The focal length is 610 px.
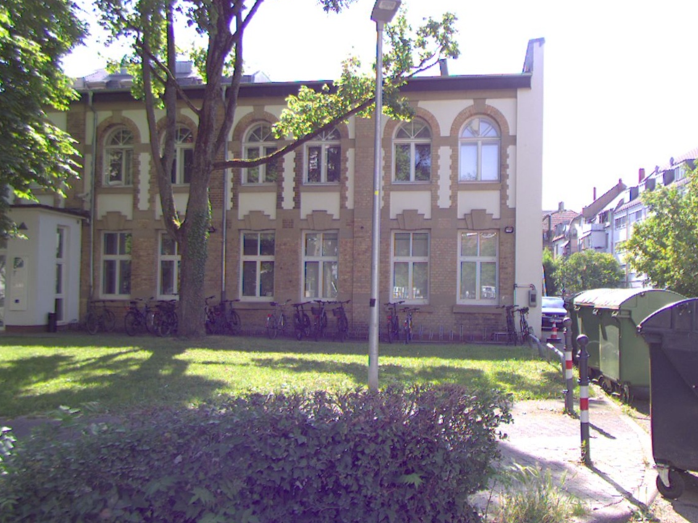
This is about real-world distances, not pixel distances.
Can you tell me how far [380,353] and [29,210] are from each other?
13.6m

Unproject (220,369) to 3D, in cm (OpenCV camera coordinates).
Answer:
(-186, 150, 893)

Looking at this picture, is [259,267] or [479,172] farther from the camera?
[259,267]

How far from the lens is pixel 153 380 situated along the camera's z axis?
7.84m

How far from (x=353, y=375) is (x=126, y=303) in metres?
12.0

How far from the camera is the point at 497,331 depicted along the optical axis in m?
18.1

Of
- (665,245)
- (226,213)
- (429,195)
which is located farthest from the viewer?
(665,245)

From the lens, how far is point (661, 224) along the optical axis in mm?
31237

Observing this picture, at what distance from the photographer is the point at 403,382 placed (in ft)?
25.9

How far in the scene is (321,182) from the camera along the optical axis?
1953 centimetres

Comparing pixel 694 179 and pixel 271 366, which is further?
pixel 694 179

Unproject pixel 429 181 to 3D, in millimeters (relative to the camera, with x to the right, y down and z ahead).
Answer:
(2518, -2389, 18809)

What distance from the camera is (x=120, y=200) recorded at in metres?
20.9

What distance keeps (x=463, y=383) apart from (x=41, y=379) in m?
5.45

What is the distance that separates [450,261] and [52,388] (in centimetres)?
1314

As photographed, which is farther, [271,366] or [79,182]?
[79,182]

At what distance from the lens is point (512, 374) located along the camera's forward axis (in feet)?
29.0

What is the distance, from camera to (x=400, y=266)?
1965 centimetres

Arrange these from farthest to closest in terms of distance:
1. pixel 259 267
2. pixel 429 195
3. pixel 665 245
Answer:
pixel 665 245 → pixel 259 267 → pixel 429 195

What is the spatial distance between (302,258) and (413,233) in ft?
12.4

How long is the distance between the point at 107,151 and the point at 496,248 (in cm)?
1472

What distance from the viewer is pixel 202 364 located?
31.7 feet

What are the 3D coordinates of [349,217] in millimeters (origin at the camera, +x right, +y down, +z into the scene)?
(42, -1337, 19299)
